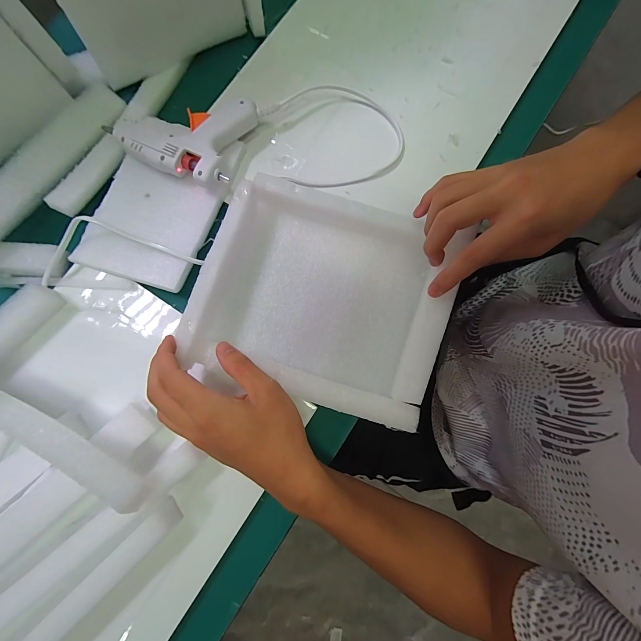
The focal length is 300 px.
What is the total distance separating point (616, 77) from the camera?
0.756 meters

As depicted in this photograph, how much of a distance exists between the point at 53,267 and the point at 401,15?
1.650 ft

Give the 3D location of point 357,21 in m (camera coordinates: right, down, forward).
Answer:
(0.046, -0.375, 0.380)

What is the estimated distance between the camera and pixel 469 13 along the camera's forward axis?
1.254ft

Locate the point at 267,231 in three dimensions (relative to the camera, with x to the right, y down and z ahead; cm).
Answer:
(-5.3, -8.9, 30.3)

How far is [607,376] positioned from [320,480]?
21.1cm

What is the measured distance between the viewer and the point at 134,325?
316 mm

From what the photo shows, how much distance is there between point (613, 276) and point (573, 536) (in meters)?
0.190

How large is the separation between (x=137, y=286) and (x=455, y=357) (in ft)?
1.214

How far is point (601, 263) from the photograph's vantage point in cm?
24.7

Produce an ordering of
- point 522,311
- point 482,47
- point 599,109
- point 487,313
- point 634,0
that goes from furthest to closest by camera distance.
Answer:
point 599,109 > point 634,0 > point 482,47 > point 487,313 > point 522,311

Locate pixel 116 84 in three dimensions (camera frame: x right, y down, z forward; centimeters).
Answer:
(-23.8, -27.5, 35.4)

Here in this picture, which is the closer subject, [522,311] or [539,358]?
[539,358]

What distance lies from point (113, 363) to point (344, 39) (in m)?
0.462

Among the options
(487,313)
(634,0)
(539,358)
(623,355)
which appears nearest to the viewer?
(623,355)

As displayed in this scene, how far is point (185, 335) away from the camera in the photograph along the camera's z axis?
0.250 m

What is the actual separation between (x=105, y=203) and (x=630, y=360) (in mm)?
465

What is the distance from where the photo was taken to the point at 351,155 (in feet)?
1.138

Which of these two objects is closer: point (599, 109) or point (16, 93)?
point (16, 93)

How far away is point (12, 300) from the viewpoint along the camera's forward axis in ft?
0.977

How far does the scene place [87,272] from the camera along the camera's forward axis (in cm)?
31.7

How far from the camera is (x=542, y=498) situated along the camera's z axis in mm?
246

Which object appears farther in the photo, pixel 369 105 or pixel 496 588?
pixel 369 105
